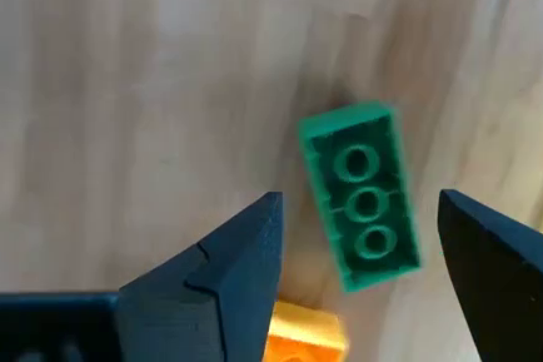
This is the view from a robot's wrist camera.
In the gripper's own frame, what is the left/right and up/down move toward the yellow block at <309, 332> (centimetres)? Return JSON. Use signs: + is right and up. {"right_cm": -1.7, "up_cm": -7.0}
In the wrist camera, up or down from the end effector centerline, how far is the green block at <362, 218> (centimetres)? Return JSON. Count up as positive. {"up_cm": -2.1}
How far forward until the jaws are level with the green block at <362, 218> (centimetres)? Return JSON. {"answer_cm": 2.9}
